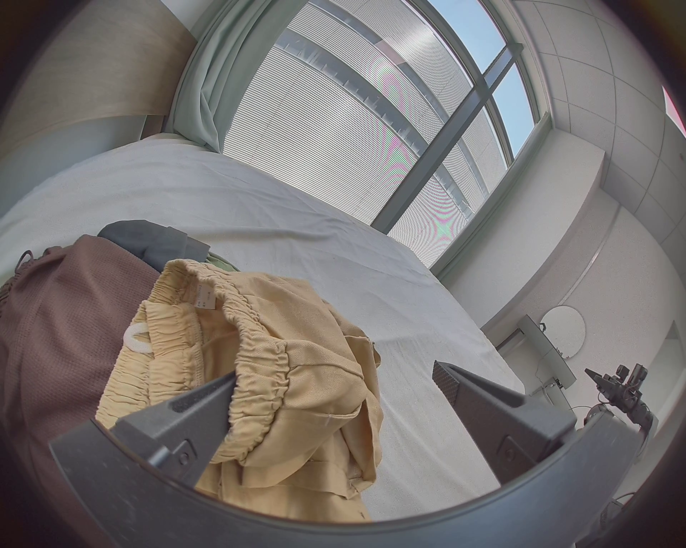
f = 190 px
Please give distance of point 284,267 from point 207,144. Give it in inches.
about 33.0 in
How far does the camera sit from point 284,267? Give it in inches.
about 13.9 in
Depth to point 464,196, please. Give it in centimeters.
about 153.9 cm
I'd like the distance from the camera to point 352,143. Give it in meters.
about 1.031 m
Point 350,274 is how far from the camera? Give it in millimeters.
about 504 mm
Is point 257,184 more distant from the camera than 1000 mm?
no
